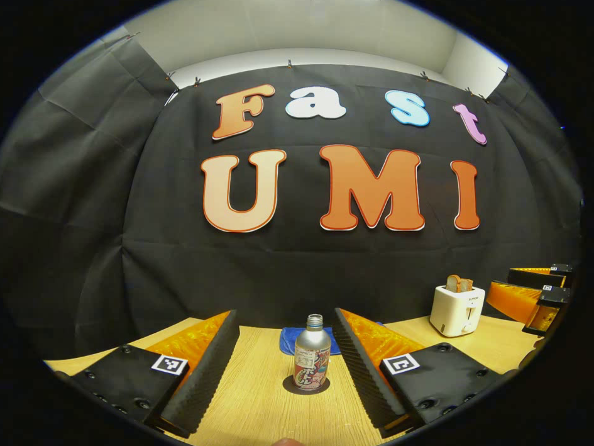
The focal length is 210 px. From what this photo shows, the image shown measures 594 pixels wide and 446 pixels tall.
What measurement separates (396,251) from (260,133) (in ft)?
2.293

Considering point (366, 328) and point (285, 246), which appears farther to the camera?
point (285, 246)

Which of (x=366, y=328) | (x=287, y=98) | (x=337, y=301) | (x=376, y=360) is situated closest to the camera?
(x=376, y=360)

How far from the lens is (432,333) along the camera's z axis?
18.53 inches

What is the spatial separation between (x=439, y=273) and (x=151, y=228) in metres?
1.118

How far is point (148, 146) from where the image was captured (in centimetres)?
68.6

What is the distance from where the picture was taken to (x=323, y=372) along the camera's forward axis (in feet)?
0.861

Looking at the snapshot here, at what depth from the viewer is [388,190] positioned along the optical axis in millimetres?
632

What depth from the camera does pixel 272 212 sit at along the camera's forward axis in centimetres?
64.2

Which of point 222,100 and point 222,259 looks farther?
point 222,100

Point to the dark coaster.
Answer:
(307, 391)

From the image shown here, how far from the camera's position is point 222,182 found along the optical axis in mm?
660

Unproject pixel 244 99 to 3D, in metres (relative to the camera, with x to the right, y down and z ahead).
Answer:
(-0.234, -0.660, 0.749)

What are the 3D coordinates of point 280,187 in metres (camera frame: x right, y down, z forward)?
(-0.053, -0.132, 0.654)

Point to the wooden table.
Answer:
[259, 405]

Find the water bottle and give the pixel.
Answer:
(311, 360)

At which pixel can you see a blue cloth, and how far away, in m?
[288,340], 0.496 m

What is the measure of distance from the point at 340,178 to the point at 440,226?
17.27 inches

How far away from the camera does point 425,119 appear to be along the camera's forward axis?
0.692m

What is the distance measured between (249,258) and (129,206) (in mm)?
586

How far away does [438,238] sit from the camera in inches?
24.16

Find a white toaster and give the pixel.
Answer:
[456,310]
